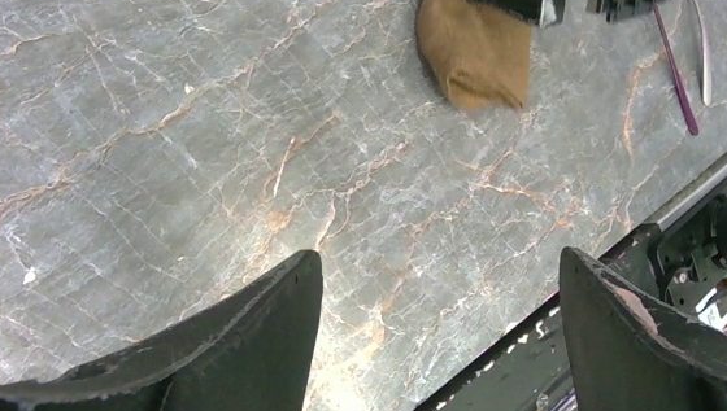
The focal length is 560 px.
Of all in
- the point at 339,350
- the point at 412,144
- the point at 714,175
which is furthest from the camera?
the point at 714,175

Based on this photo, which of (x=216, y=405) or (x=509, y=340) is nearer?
(x=216, y=405)

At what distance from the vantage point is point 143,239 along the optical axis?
274mm

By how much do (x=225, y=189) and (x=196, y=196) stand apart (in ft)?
0.04

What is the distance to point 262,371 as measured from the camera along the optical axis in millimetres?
104

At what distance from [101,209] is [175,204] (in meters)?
0.03

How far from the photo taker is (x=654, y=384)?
0.08 m

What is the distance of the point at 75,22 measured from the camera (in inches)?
10.49

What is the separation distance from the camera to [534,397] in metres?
0.37

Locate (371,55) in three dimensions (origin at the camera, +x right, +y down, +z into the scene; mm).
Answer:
(6, -89, 331)

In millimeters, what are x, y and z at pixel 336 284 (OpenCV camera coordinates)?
(-13, 43, 314)

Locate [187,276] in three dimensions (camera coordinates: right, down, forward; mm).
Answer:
(-82, 34, 281)

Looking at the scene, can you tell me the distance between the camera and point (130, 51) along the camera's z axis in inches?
10.85

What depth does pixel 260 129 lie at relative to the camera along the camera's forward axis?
30.0 cm

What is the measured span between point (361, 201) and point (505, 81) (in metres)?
0.12

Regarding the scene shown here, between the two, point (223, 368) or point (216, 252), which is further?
point (216, 252)

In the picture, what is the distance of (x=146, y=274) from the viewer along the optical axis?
273 millimetres

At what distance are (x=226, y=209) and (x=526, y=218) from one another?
200 mm

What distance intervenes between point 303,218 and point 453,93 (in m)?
0.12

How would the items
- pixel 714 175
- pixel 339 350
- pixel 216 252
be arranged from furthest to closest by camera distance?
1. pixel 714 175
2. pixel 339 350
3. pixel 216 252

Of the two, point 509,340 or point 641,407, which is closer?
point 641,407

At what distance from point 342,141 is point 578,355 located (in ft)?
0.72

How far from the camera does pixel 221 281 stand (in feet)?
0.94
